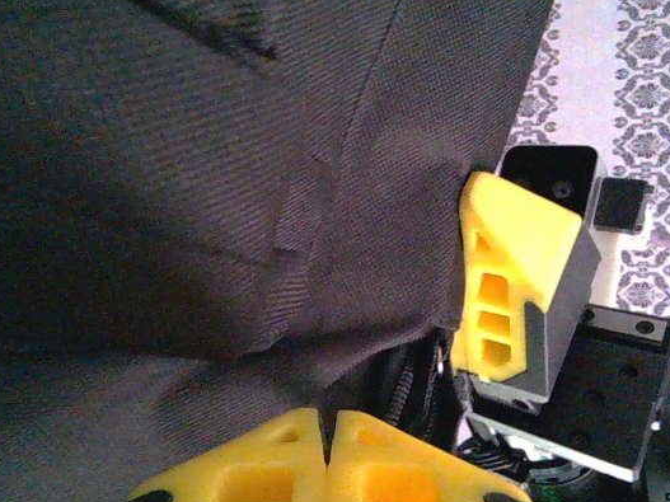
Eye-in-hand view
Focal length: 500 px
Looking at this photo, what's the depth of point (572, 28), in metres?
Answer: 0.639
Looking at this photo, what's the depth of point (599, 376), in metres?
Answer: 0.171
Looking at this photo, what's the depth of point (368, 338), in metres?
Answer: 0.125
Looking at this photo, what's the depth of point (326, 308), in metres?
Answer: 0.119
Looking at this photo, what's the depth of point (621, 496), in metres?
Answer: 0.244
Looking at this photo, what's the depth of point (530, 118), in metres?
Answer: 0.656
